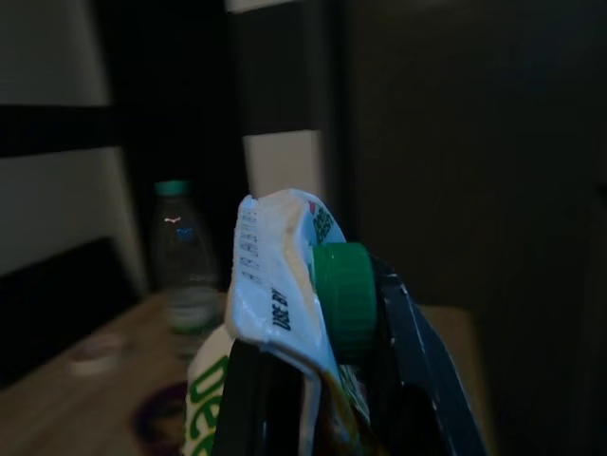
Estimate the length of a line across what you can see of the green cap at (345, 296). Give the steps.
Physical size: about 2.4 cm
Edge pixels: (341, 244), (352, 363)
Apparent size = sqrt((352 - 341)^2 + (363 - 244)^2) = 120 px
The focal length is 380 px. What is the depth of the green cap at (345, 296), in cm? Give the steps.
Distance = focal length * physical size / apparent size = 380 * 2.4 / 120 = 7.6 cm
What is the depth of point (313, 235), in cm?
9.1
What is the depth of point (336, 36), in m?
0.830
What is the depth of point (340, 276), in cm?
7.7
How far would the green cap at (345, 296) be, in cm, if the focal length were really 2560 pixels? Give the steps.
Distance = focal length * physical size / apparent size = 2560 * 2.4 / 120 = 51.2 cm
